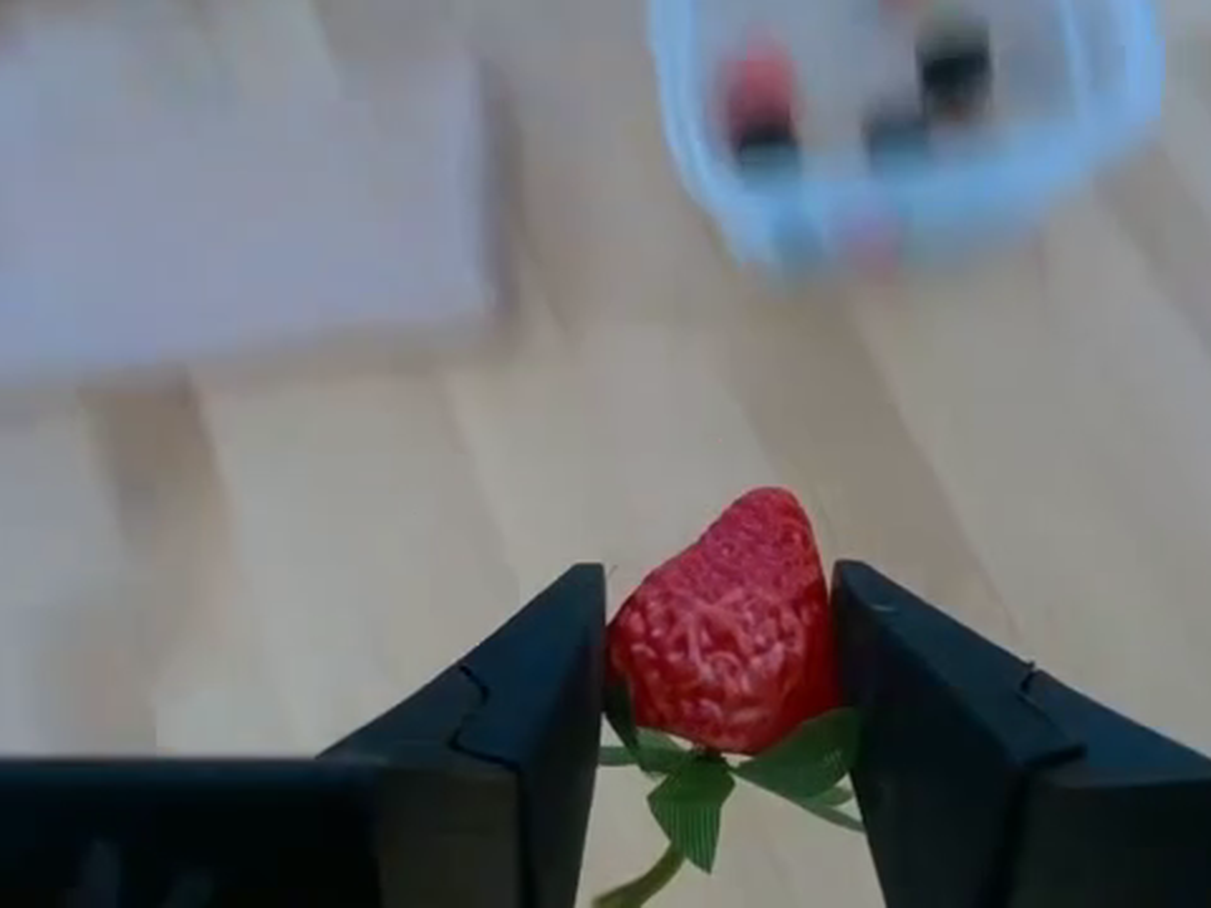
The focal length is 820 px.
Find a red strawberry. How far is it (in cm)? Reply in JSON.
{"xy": [722, 657], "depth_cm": 9.8}
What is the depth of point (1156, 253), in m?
0.267
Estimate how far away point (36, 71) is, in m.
0.362
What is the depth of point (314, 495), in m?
0.296
